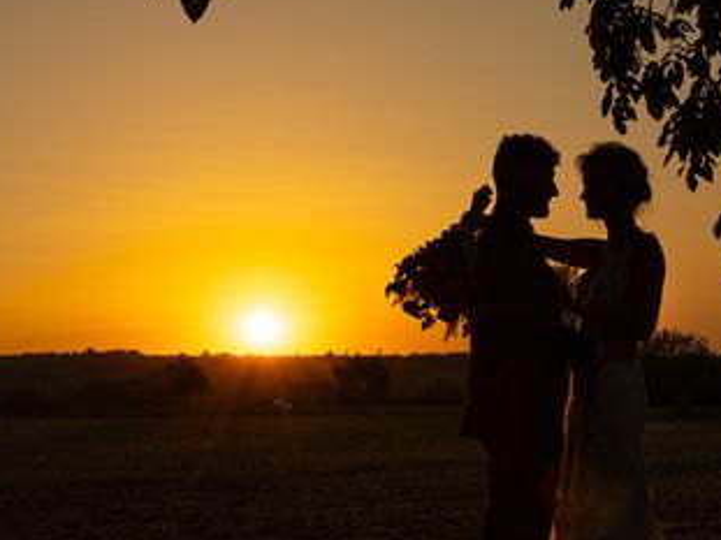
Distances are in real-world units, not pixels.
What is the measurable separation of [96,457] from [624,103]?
31.4 meters

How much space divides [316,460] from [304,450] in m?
4.17

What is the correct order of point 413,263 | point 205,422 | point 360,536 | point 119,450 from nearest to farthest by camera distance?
1. point 413,263
2. point 360,536
3. point 119,450
4. point 205,422

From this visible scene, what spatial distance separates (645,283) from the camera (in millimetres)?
6771

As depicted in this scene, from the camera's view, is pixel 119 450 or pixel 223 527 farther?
pixel 119 450

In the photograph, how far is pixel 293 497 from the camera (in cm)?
2487

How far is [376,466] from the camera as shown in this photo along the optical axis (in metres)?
33.6

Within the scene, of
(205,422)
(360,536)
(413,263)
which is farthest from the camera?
(205,422)

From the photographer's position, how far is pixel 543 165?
6.62 metres

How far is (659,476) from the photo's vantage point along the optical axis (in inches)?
1207

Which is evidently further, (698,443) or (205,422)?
(205,422)

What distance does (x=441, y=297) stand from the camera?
22.2ft

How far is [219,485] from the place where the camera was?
90.3ft

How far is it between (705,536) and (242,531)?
6.15 m

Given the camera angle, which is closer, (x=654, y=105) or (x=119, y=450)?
(x=654, y=105)

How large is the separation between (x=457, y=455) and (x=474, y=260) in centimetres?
3149

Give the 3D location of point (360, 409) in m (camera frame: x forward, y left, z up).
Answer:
(76.21, 0.00, -7.46)

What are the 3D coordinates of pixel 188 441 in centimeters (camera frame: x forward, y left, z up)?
(4490, 545, -545)

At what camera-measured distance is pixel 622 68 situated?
7658 mm

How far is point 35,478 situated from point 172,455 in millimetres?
7922

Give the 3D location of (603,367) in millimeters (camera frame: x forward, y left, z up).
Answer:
(6960, -1183, -475)

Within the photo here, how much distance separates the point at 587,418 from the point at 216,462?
28422mm

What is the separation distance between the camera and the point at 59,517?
21.8 m
